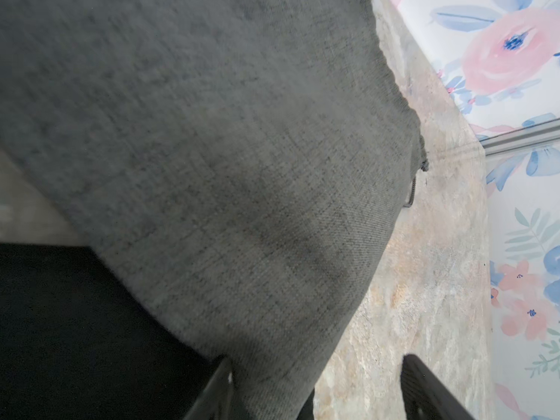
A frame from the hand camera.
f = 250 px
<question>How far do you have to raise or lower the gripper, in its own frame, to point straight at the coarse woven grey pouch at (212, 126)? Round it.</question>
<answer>8 centimetres up</answer>
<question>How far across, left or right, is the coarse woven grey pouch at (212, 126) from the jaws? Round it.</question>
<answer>4 centimetres to the left</answer>
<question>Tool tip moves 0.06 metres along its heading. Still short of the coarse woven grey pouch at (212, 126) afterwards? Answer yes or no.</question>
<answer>no</answer>
